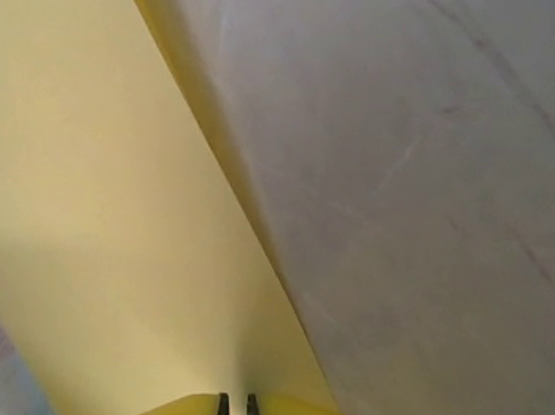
[INFO] more remote of the sheet seen at (61, 188) and the surface at (325, 209): the sheet seen at (61, 188)
[INFO] Euclidean the sheet seen at (61, 188)–the surface at (287, 279): 5 cm
[INFO] the surface at (423, 298) depth: 7 cm
[INFO] deeper object, the surface at (484, 162) vs the surface at (287, 279): the surface at (287, 279)
